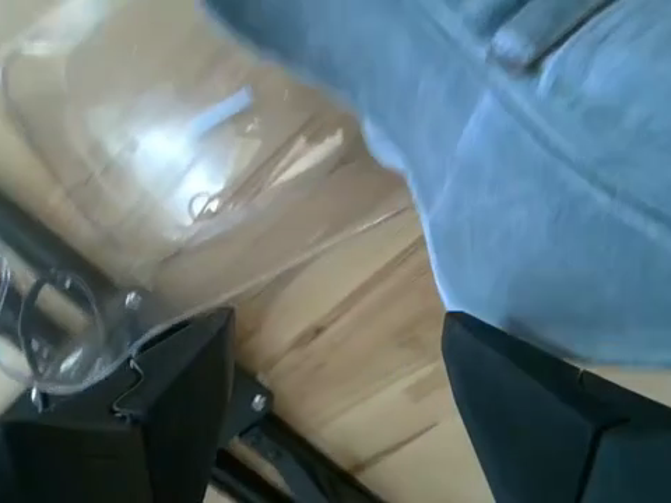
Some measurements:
What's the sideways correction so the jaws line up with the fabric at [572, 155]? In centimetres, please. No need to be exact. -> 11 cm to the right
In image space from the wrist cam, does the gripper go up or down toward the fabric at [572, 155]? -> Up
Guess how far the fabric at [572, 155] is from the lens. In centimetres, please. No need to be exact. -> 21 cm
